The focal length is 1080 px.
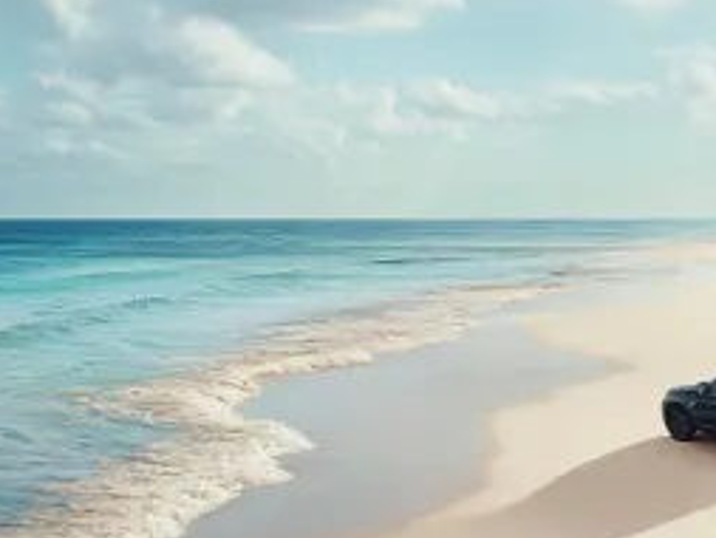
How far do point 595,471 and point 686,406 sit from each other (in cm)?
269

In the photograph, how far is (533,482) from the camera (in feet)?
61.8

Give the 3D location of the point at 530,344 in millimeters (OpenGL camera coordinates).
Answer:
(6169, -2690, -38271)

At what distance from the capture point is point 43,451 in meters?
23.0

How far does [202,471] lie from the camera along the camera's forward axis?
20955 mm

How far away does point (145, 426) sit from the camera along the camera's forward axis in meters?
25.4

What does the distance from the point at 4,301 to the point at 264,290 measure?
1592 cm

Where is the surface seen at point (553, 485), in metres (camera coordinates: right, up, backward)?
(3.40, -3.76, -18.54)

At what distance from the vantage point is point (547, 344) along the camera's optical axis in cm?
3806

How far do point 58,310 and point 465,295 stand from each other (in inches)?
884

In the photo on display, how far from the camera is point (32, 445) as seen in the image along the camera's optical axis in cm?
2356

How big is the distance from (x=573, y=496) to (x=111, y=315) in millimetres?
38021

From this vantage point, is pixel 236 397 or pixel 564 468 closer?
pixel 564 468

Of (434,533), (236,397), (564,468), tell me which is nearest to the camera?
(434,533)

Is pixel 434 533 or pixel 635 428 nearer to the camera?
pixel 434 533

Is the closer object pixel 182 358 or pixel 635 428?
pixel 635 428

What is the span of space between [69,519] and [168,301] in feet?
142

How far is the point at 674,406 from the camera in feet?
68.9

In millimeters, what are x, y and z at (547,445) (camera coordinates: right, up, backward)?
(3833, -3576, -21578)

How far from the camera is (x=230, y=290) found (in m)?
70.1

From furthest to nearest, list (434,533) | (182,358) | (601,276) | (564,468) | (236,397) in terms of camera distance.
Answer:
(601,276), (182,358), (236,397), (564,468), (434,533)

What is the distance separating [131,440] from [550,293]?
41.7 metres

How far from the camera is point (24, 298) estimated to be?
6414cm
